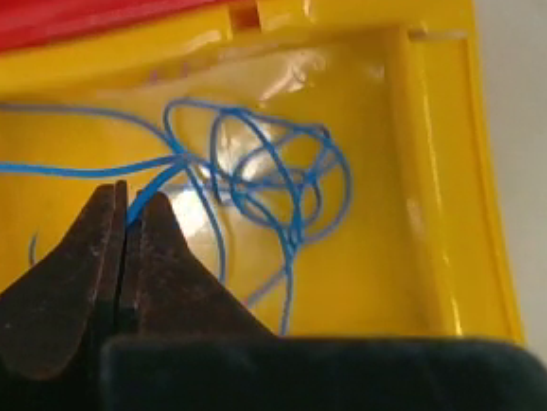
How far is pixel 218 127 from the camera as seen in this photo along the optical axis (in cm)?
25.1

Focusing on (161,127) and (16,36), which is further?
(161,127)

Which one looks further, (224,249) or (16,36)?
(224,249)

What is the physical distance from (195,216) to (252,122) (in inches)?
1.52

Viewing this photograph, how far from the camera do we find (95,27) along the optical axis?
173 millimetres

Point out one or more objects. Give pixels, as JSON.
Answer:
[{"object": "blue cable", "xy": [256, 175]}]

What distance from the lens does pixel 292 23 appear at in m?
0.168

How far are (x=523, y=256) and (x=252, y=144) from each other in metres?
0.092

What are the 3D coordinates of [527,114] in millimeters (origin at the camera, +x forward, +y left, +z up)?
(241, -78, 29)

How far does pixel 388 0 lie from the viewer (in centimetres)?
18.0

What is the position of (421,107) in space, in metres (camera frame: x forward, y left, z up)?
(0.202, -0.038, 0.026)

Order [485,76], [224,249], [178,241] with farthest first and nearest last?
[224,249], [485,76], [178,241]

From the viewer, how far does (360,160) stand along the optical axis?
249mm

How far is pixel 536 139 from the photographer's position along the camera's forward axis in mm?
242

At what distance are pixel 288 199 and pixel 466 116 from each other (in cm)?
7.1

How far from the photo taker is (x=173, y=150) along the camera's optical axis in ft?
0.832

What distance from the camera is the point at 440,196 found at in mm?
206

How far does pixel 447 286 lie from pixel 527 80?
73mm
